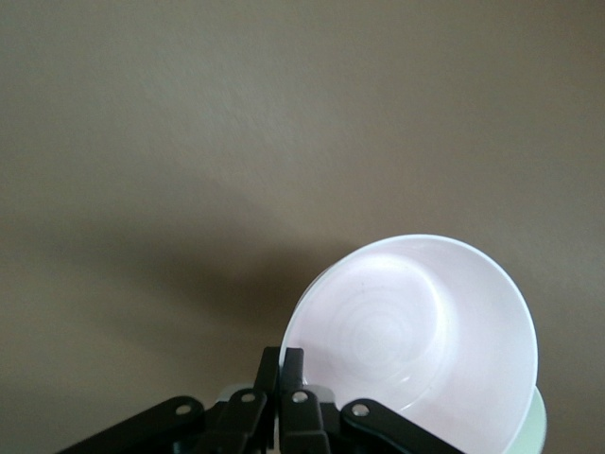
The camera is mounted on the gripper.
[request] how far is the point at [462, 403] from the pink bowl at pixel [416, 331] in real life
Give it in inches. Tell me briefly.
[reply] ~1.5 inches
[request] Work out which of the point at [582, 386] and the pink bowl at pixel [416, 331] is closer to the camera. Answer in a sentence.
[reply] The closer one is the pink bowl at pixel [416, 331].
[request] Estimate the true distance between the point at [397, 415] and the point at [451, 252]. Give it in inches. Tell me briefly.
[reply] About 3.0 inches apart.
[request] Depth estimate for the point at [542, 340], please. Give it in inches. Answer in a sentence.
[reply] The depth is 11.7 inches.
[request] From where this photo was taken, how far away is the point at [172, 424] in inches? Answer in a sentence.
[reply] The camera is 4.0 inches from the point at [172, 424].
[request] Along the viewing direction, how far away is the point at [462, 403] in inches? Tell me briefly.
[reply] Looks like 6.6 inches.
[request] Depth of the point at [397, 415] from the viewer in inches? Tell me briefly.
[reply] Around 4.2 inches.
